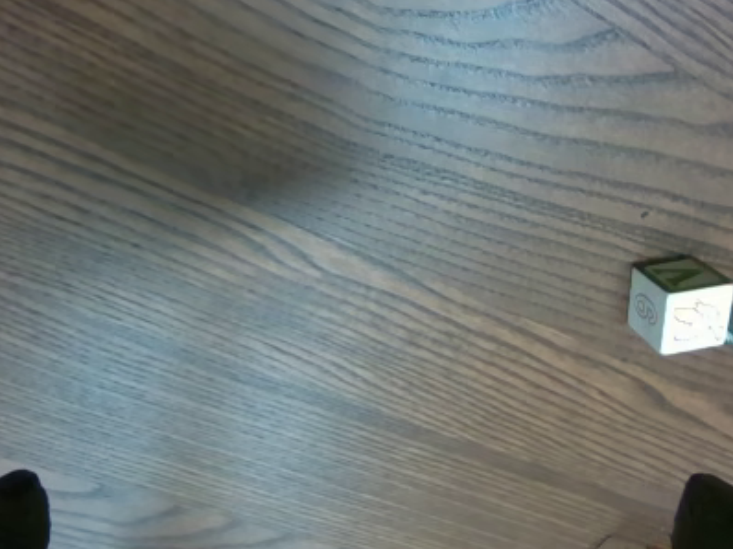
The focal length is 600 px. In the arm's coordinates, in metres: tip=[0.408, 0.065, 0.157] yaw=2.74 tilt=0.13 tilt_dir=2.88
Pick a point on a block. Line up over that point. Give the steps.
Block: at (678, 292)
Spot straight below the gripper: (301, 207)
Error right in the picture ~ 0.154 m
Error up in the picture ~ -0.031 m
Picture right, in the arm's axes = (cos(yaw), sin(yaw)) = (cos(2.74), sin(2.74)) = (-0.920, 0.391)
Picture up, in the arm's axes = (-sin(yaw), cos(yaw)) = (-0.391, -0.920)
Move = error right * picture right + error up * picture up = 0.154 * (-0.920, 0.391) + (-0.031) * (-0.391, -0.920) = (-0.130, 0.089) m
Goal = tip + move = (0.408, 0.065) + (-0.130, 0.089) = (0.278, 0.154) m
Length of the move = sqrt((-0.130)**2 + 0.089**2) = 0.158 m
Lined up before moving (within 0.02 m)? 0.158 >= 0.02, so no
